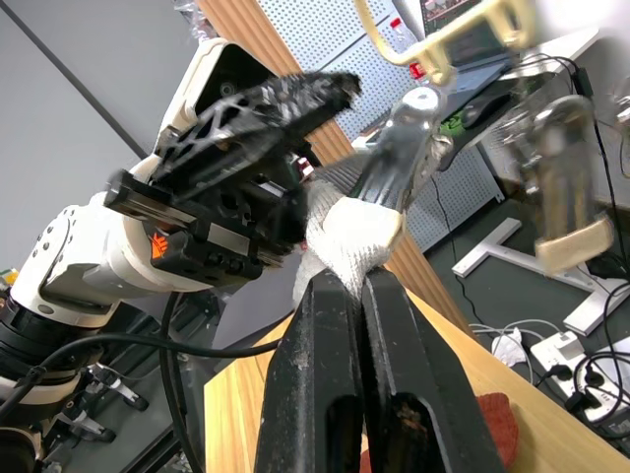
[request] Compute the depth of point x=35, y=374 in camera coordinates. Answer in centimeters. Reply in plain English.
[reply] The distance from the camera to point x=35, y=374 is 22.0 cm.
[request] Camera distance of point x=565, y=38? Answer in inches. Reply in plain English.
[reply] Point x=565, y=38 sits 35.6 in from the camera.
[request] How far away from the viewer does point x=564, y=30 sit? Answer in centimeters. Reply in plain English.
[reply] In this image, the depth of point x=564, y=30 is roughly 90.8 cm.
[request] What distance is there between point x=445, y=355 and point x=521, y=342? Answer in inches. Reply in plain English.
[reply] Measured in 3D, the distance from point x=445, y=355 to point x=521, y=342 is 44.4 in.
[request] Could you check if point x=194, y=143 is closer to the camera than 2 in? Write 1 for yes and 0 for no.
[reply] 0
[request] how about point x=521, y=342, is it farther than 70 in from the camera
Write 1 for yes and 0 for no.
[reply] 0
